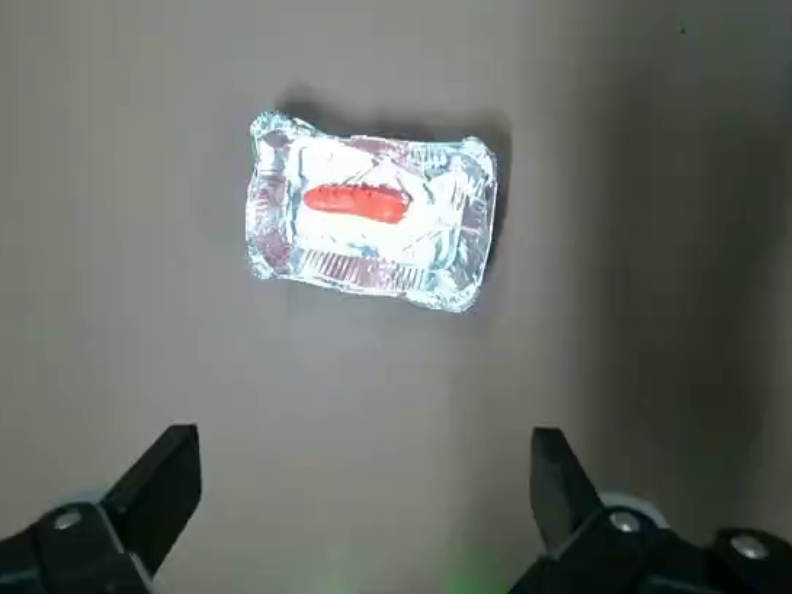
What's your best estimate of how long the aluminum foil pan at (356, 215) is, in inches? Leave out the unit.

9.1

Could you tell me whether the aluminum foil pan at (356, 215) would fit into a gap 3 inches wide?

No.

How far does the orange-red sausage at (385, 205) lie from the point of view of this shot, in inches? Leave out the unit.

20.8

